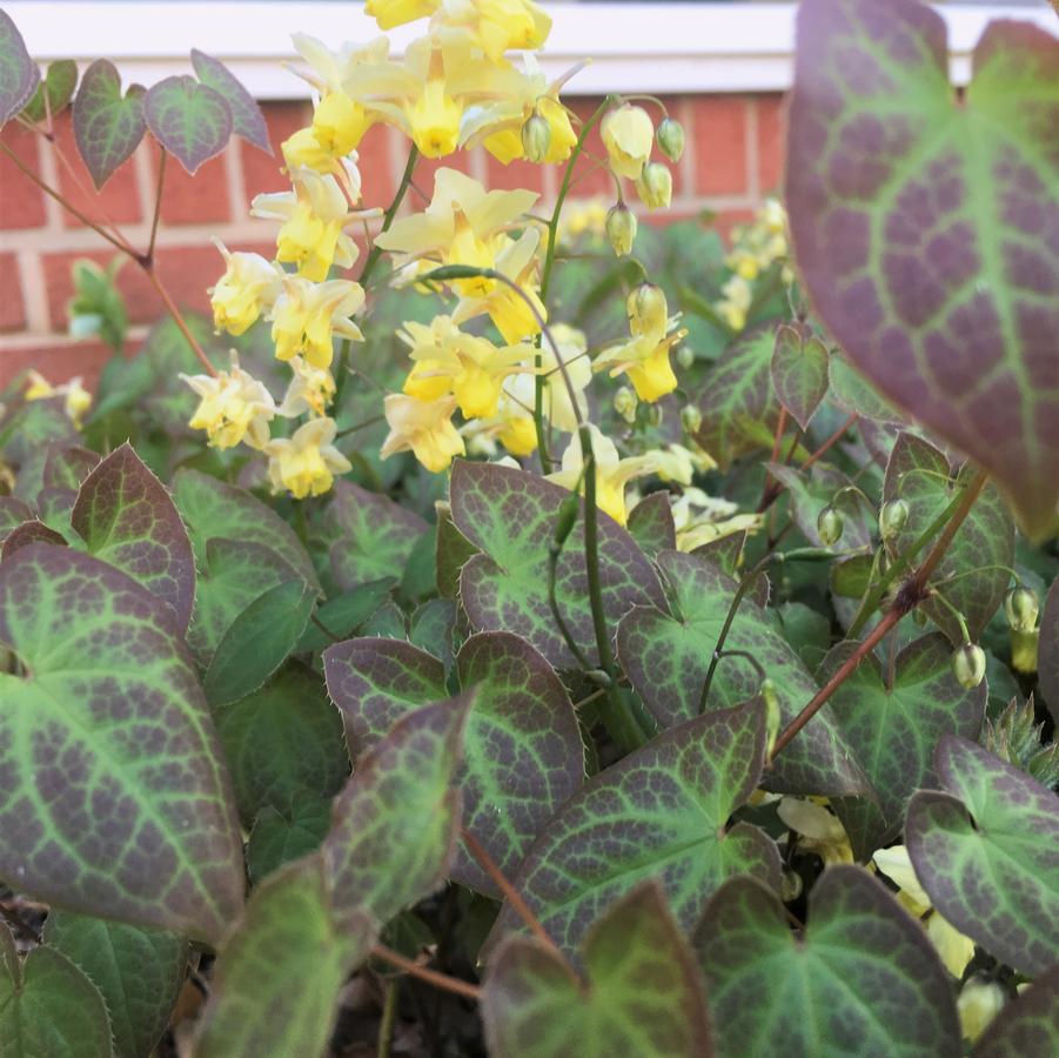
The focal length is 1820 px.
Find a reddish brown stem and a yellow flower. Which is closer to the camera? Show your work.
Reddish brown stem: pixel (427, 973), depth ≈ 37.1 cm
Yellow flower: pixel (604, 473), depth ≈ 49.6 cm
Depths: 37.1 < 49.6
Answer: reddish brown stem
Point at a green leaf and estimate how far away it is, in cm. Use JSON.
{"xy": [651, 830], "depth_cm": 40.5}
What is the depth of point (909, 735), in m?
0.461
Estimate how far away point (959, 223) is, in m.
0.325
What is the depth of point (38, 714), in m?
0.381
